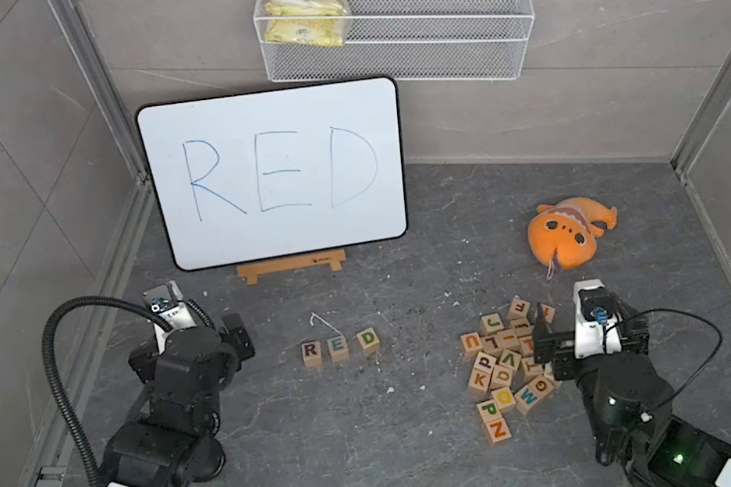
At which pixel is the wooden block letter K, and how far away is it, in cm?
(479, 383), 89.0 cm
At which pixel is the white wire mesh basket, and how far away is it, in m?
(477, 37), 0.901 m
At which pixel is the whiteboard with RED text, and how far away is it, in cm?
(239, 178), 94.6 cm
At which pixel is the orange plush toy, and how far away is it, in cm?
(565, 235), 100.9 cm
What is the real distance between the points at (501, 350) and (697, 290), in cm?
40.6
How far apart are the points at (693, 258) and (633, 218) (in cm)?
13.3
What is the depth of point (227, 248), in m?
0.977
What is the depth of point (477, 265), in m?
1.071
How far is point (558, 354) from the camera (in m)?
0.689
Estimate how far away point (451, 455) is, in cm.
85.1
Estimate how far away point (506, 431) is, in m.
0.844
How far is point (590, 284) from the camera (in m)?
0.664
